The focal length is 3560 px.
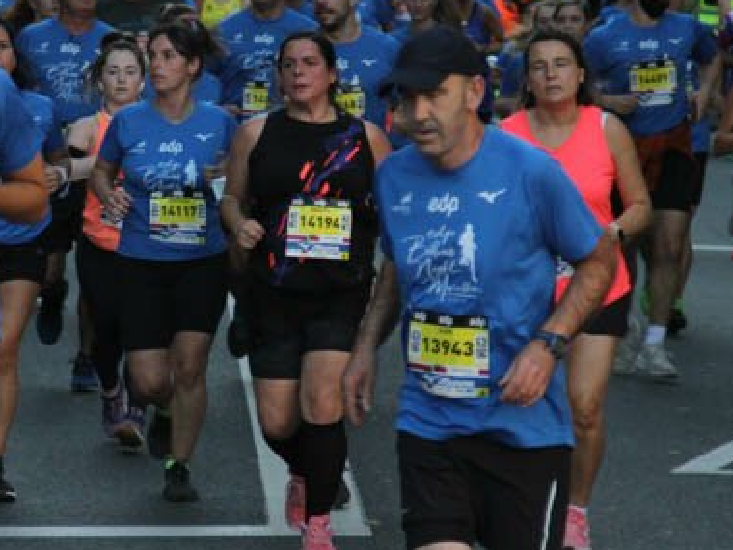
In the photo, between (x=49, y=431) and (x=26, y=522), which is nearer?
(x=26, y=522)

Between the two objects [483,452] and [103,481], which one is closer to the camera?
[483,452]

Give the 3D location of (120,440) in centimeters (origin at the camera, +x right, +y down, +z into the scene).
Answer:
(-96, 65, 1392)

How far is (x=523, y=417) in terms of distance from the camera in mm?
7924

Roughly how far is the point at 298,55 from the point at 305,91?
5.0 inches

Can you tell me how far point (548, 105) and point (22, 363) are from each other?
630 cm

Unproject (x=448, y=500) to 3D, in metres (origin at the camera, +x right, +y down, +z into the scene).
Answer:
(0.18, 0.50, 7.87)

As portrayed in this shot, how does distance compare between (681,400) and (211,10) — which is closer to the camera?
(681,400)

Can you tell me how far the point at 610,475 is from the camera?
525 inches

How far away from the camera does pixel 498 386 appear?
7917 millimetres

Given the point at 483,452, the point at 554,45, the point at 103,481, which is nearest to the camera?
the point at 483,452

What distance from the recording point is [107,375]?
13.8 meters

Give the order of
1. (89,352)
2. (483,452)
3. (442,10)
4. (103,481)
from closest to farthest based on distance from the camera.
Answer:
1. (483,452)
2. (103,481)
3. (89,352)
4. (442,10)

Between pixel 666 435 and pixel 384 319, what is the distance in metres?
5.77

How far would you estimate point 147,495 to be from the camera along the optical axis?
12779mm

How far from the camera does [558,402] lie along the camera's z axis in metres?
8.05

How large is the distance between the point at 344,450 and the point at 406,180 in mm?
3300

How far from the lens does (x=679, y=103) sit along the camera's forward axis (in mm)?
16297

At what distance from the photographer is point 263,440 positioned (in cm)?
1425

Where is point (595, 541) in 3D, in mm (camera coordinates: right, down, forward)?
(758, 884, 11910)

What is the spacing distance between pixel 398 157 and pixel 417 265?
0.95 feet

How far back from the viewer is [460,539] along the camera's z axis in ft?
25.7

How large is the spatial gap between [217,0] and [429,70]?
573 inches
